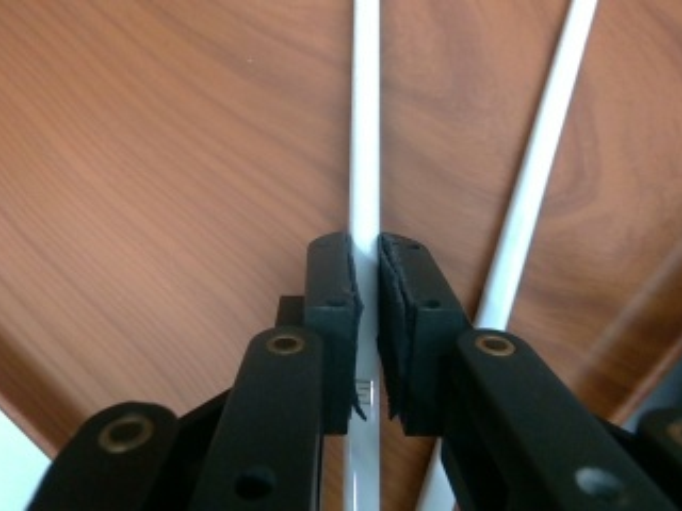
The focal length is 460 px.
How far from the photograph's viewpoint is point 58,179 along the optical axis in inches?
4.53

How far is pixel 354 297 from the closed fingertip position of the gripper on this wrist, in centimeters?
3.6

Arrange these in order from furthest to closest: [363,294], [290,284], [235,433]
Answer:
[290,284], [363,294], [235,433]

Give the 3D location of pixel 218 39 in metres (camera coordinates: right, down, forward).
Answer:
(-0.032, -0.056, 0.118)

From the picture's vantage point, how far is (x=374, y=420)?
9.4 cm

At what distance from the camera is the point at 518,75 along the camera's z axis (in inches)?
4.69

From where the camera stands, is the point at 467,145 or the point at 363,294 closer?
the point at 363,294

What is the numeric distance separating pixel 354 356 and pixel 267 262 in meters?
0.05

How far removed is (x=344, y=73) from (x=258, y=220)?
4.4 centimetres

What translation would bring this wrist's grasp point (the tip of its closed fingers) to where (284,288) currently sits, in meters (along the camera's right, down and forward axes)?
(-0.018, 0.002, 0.002)

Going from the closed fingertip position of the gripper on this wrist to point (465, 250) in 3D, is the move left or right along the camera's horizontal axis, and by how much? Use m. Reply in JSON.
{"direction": "right", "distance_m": 0.026}

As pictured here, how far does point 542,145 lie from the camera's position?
11.6 cm

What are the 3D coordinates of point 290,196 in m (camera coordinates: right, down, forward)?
(-0.013, -0.015, 0.116)

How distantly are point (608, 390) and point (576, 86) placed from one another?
0.247 ft

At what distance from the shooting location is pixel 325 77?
0.388ft

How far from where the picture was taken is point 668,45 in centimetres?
12.1

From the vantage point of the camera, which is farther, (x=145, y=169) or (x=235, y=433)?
(x=145, y=169)

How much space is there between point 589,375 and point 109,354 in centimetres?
11.7

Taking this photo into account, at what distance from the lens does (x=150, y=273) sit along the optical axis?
0.11 metres

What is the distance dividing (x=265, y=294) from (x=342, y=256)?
0.04 m

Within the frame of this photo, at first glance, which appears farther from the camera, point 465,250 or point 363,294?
point 465,250

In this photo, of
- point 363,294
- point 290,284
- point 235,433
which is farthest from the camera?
point 290,284

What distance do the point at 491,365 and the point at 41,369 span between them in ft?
0.35

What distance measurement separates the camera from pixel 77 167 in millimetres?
115

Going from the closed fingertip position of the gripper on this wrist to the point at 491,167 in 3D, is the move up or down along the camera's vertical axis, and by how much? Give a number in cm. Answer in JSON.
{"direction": "up", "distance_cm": 2.9}

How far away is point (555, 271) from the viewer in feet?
0.38

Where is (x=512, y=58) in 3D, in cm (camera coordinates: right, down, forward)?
(4.4, -5.0, 11.9)
